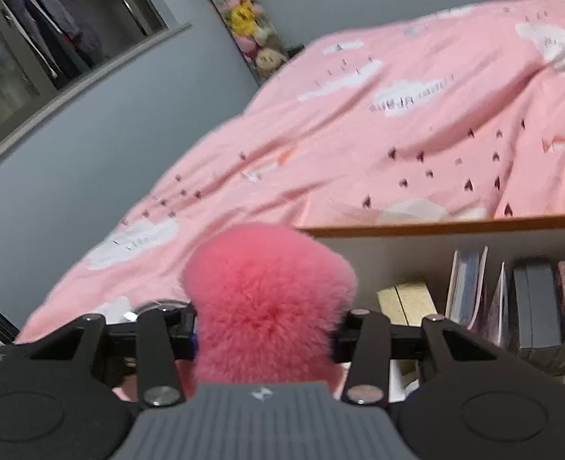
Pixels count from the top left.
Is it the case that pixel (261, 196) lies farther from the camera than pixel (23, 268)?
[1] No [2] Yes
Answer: [1]
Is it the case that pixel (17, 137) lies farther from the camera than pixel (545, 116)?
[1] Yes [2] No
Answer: [1]
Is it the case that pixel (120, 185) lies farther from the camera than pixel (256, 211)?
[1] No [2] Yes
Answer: [2]
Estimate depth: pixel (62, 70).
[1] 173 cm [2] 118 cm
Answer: [1]
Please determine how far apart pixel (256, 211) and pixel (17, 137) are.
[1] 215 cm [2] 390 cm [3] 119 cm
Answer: [3]
